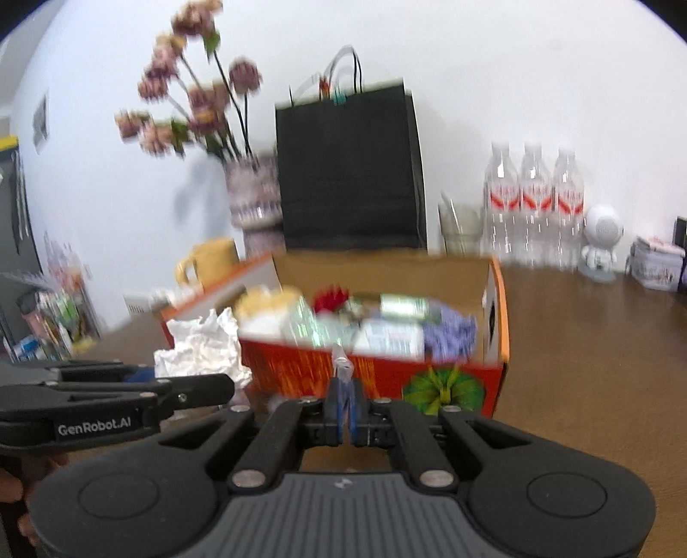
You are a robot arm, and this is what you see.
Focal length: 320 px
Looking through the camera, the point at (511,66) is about 395 mm away.
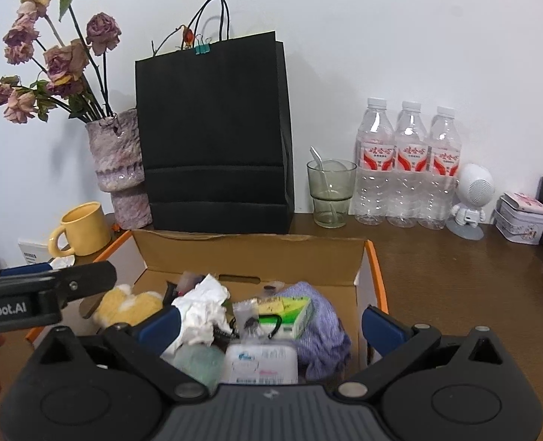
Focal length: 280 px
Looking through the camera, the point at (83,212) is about 494 mm away.
